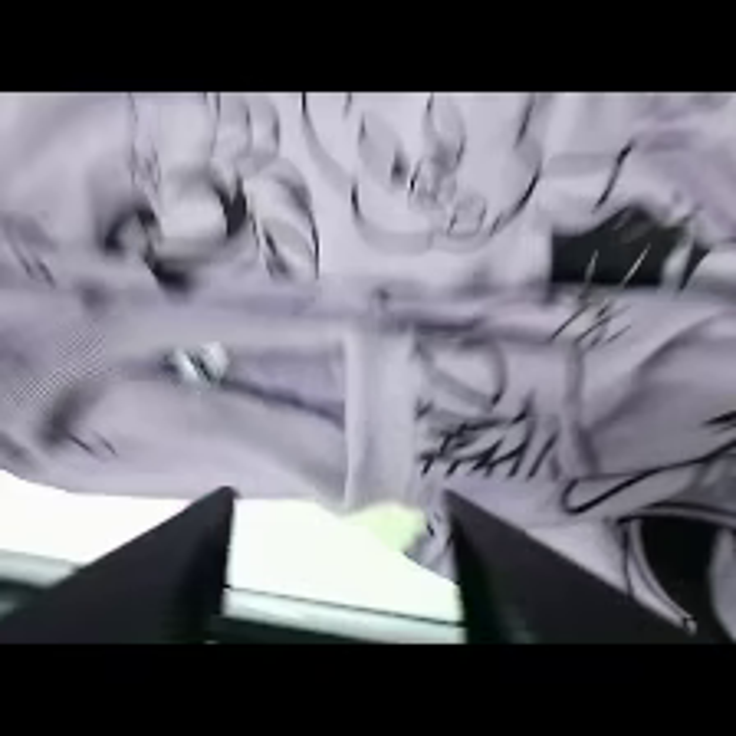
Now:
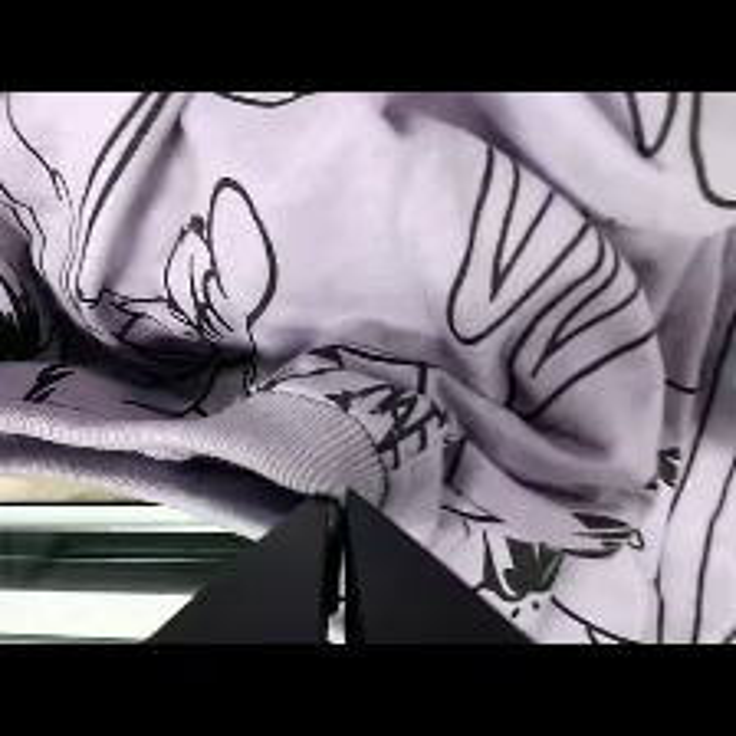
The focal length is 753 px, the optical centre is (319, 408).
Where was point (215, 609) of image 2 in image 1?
on the gripper
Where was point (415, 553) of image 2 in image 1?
on the gripper
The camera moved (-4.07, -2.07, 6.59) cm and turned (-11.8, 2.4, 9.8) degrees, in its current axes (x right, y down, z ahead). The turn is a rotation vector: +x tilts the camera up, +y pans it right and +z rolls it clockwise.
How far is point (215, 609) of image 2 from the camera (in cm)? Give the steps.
Same point in image 1: it moves with the camera, so can't triangulate
Depth ≈ 13.0 cm
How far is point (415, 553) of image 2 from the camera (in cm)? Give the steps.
Same point in image 1: it moves with the camera, so can't triangulate
Depth ≈ 15.7 cm
